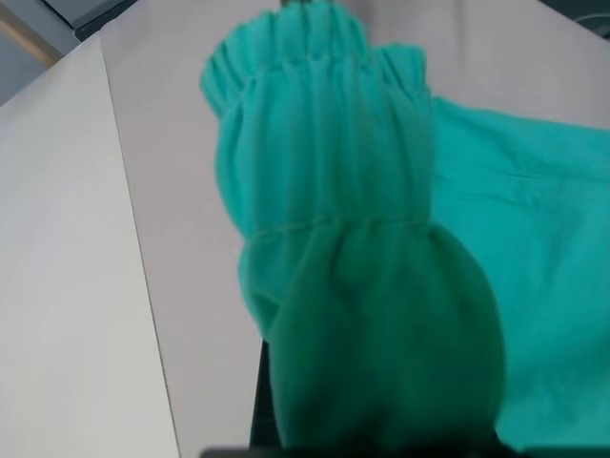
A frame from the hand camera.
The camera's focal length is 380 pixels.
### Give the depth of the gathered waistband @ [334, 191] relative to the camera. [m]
0.086

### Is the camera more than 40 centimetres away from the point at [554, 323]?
no

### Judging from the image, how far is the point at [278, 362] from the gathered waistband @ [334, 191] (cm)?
3.9

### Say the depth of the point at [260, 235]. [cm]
9.6

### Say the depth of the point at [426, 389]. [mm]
65

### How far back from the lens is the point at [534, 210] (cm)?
20.8

